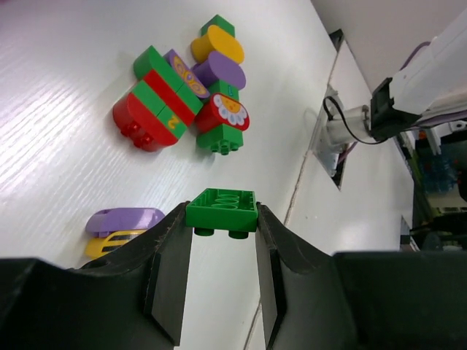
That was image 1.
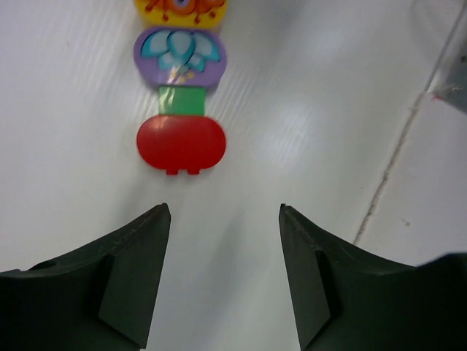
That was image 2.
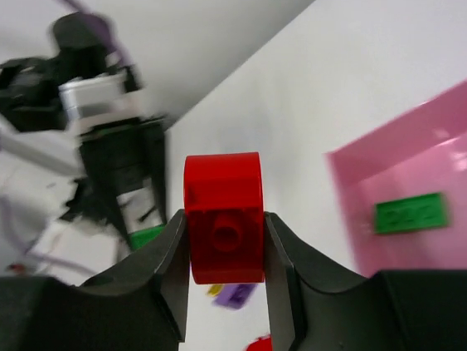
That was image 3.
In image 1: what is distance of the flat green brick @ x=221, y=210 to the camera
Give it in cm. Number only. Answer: 12.6
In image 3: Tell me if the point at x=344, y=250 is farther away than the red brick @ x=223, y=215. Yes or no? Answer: yes
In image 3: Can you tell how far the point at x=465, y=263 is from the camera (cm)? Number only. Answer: 27.2
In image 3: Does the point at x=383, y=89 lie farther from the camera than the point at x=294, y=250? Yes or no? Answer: yes
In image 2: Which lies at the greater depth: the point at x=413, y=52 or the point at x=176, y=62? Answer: point at x=413, y=52
